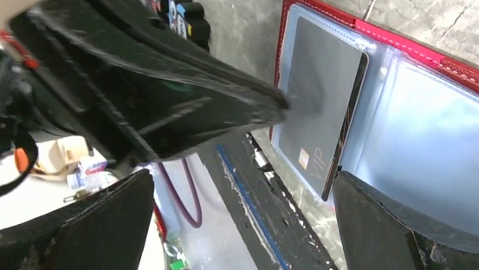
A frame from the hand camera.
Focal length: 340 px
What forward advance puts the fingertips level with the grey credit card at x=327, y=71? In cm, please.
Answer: approx. 4.7 centimeters
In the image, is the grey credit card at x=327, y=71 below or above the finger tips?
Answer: above
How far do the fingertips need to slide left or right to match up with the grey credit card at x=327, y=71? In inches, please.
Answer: right 1.6 inches
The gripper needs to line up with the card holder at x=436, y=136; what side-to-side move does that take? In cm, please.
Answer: right 7.0 centimeters
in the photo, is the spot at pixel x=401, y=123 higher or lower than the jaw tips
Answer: higher
